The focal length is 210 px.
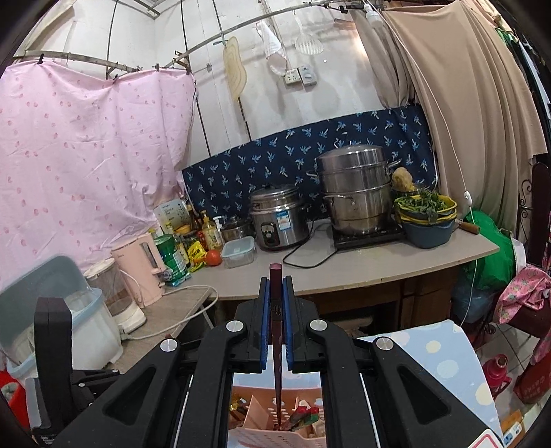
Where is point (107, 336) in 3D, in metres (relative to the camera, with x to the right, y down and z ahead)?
(-0.430, 0.266, 0.365)

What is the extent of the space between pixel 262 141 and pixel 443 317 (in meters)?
1.27

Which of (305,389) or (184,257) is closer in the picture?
(305,389)

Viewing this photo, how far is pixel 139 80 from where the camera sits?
2.526 ft

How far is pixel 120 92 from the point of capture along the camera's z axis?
2.336 ft

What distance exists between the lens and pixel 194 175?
1.22m

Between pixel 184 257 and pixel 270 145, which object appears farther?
pixel 270 145

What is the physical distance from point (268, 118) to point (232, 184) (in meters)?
0.45

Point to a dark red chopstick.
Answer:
(276, 345)

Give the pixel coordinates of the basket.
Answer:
(276,427)

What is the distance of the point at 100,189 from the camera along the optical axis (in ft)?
2.12

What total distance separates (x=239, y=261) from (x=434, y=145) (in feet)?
3.59

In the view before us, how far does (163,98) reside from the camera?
0.93 metres

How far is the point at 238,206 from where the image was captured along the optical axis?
4.117 feet

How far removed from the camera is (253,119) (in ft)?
3.73

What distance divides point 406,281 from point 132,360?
923mm

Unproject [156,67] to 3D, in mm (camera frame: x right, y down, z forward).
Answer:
(-704, -960, 819)

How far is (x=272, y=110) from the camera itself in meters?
1.10

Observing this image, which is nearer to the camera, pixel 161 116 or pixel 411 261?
pixel 411 261
